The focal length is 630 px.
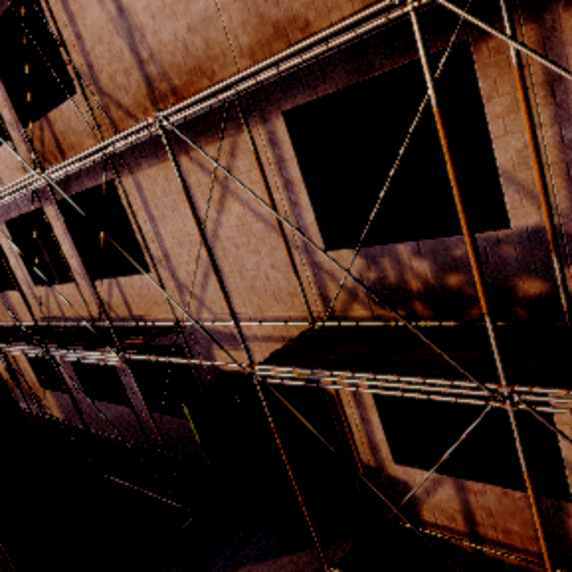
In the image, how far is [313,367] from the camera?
30.1 ft

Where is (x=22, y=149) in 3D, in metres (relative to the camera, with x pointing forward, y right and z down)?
(15.51, -6.70, -3.40)

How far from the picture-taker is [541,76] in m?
7.37

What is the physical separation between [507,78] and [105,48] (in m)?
7.33

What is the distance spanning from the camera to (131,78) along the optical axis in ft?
38.1

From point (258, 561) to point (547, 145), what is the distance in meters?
8.49

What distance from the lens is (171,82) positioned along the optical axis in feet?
36.0

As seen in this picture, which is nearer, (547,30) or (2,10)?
(547,30)

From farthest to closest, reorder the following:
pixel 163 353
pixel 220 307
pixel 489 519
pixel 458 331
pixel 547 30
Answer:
pixel 163 353, pixel 220 307, pixel 489 519, pixel 458 331, pixel 547 30

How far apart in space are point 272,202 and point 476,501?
226 inches

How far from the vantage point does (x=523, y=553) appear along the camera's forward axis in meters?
10.2

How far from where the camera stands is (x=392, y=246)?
943 cm

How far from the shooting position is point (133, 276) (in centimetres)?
1451

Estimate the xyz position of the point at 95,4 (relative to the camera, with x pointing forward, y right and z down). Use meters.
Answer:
(11.43, -3.46, -4.92)

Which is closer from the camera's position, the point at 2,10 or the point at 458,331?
the point at 458,331

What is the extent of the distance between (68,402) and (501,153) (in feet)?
58.0

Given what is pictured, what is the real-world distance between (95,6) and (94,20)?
0.26 meters

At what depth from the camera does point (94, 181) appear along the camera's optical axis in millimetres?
13915

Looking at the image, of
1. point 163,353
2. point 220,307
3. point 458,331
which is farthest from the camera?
point 163,353

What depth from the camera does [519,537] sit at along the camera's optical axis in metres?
10.1

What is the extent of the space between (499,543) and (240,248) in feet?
21.3

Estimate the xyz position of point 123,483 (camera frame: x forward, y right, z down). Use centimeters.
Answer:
(1654, -453, 551)
